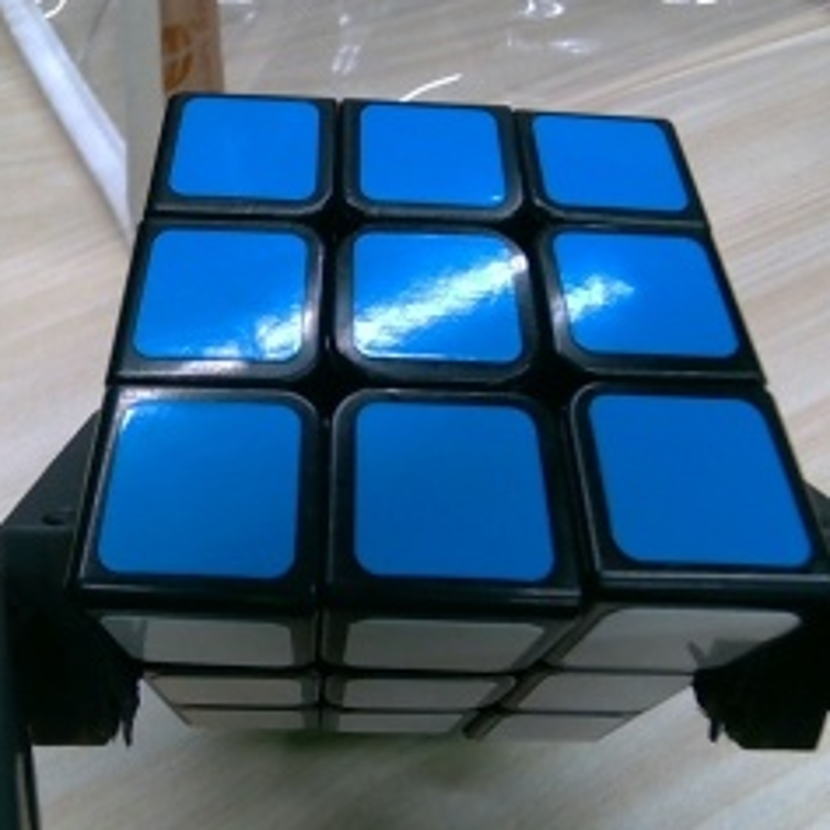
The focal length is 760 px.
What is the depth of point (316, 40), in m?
0.24
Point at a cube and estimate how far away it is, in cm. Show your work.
Position in the image: (201, 488)
Endpoints: (85, 520), (316, 532)
Apparent size = sqrt((316 - 85)**2 + (532 - 520)**2) = 231 px
Actual size ~ 1.7 cm
Distance = focal length * actual size / apparent size = 760 * 1.7 / 231 = 5.6 cm
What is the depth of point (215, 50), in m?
0.16
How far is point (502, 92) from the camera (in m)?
0.22
